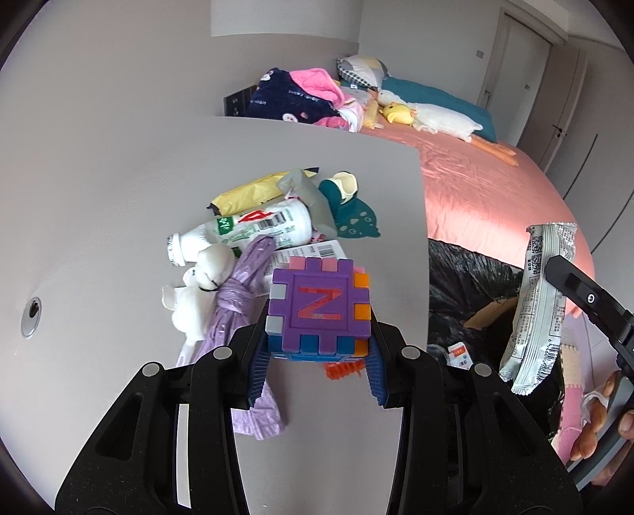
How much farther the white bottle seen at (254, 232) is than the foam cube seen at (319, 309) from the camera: 0.13 metres.
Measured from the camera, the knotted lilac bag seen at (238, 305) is 0.17 metres away.
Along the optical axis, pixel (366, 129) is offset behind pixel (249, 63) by 0.63 metres.
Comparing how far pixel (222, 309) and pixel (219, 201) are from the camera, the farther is pixel (219, 201).
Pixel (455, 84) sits 2.02 metres from the camera.
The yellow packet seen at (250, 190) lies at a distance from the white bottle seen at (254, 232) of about 0.09 metres.
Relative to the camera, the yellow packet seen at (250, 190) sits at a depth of 0.28 metres.
